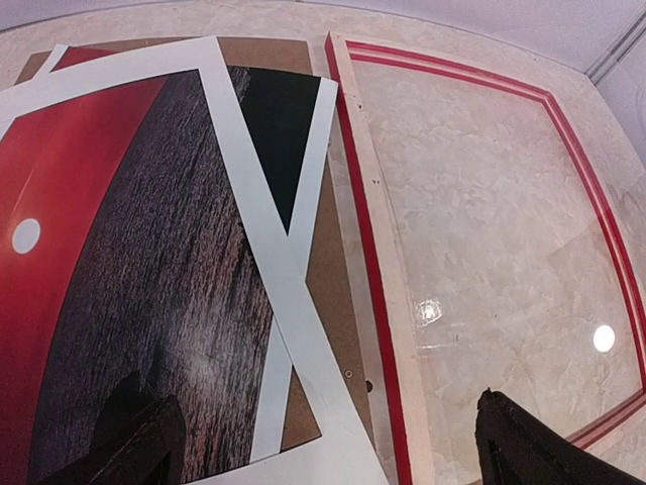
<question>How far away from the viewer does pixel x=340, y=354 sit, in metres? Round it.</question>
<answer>about 0.21 metres</answer>
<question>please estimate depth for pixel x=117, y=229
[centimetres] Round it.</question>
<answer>about 21 centimetres</answer>
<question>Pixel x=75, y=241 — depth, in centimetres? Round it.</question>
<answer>about 20 centimetres</answer>
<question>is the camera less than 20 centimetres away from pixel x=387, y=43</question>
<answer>no</answer>
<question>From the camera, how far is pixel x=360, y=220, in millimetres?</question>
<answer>about 256 millimetres</answer>
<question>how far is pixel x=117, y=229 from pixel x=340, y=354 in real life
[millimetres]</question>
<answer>about 166 millimetres</answer>
